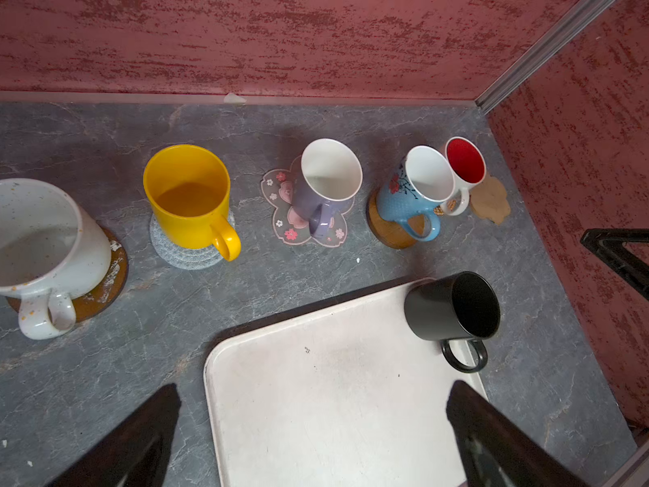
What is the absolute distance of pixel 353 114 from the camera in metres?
0.527

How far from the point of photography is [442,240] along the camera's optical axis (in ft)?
1.686

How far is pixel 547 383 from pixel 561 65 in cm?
59.3

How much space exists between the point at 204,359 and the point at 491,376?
44.5 cm

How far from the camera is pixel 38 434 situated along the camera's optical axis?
0.254 metres

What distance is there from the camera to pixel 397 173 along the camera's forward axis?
1.268 ft

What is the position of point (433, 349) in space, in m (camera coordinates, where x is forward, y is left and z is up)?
(0.434, -0.167, -0.153)

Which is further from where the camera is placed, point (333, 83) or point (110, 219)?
point (333, 83)

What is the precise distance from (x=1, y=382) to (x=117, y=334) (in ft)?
0.325

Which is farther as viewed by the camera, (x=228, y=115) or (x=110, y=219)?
(x=228, y=115)

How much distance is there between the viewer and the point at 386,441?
1.204 ft

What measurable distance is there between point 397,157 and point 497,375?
39.4cm

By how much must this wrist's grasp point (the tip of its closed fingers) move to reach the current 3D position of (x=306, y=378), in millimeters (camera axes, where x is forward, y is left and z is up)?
(259, 21, -113)

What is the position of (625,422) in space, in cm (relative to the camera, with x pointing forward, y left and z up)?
(53.5, -55.8, -31.1)

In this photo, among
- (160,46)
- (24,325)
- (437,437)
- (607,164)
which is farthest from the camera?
(607,164)

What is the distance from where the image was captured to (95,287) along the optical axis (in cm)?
29.3

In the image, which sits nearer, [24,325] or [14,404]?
[24,325]

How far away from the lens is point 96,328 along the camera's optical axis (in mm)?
294

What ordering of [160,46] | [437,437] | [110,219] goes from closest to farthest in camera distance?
[110,219] → [160,46] → [437,437]

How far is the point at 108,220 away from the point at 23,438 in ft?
0.713

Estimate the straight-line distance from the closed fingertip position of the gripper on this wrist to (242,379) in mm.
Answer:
271

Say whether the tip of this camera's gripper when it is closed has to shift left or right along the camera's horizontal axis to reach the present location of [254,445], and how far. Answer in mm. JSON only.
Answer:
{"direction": "left", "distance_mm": 77}

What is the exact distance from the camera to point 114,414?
278 millimetres

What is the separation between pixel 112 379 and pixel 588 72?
90.8 centimetres

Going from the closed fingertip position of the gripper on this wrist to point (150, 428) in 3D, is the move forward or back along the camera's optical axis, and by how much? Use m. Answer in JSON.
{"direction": "back", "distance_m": 0.019}

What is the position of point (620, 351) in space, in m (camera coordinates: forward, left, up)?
(0.583, -0.601, -0.205)

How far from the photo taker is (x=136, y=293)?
1.039ft
